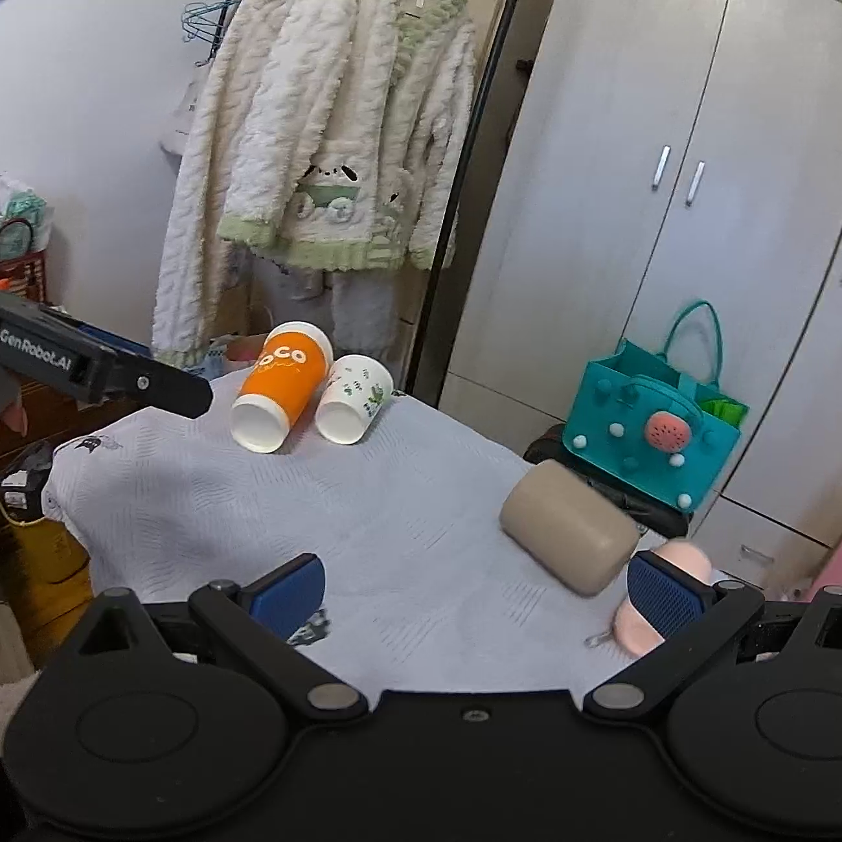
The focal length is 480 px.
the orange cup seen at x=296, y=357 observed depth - 0.447 m.
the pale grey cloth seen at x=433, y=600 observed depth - 0.343 m.
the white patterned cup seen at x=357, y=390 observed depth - 0.459 m.
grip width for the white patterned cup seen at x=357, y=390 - 0.059 m.
